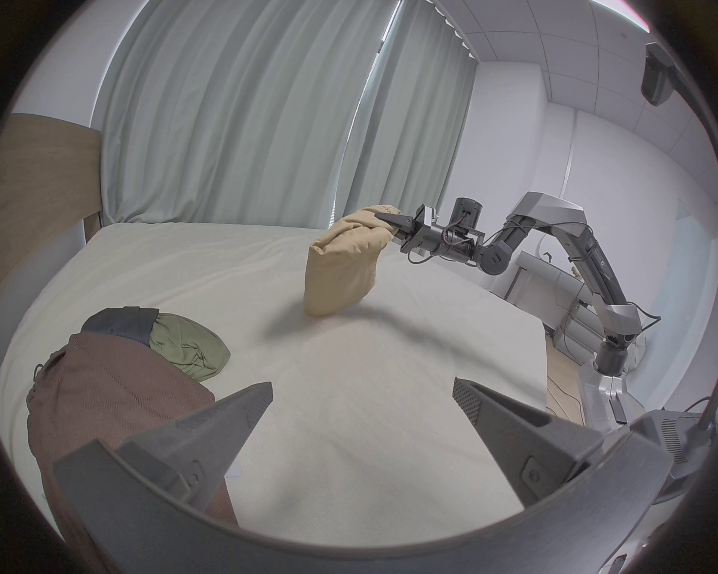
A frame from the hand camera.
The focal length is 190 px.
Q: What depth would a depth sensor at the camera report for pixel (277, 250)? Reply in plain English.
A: The camera is 73.4 centimeters from pixel (277, 250).
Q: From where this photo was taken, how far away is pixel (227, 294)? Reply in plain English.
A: Roughly 39.7 centimeters from the viewpoint.
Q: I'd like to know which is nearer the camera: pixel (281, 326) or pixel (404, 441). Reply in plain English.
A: Pixel (404, 441) is closer to the camera.
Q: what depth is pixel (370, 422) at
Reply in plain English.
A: It's about 24.2 centimeters away.
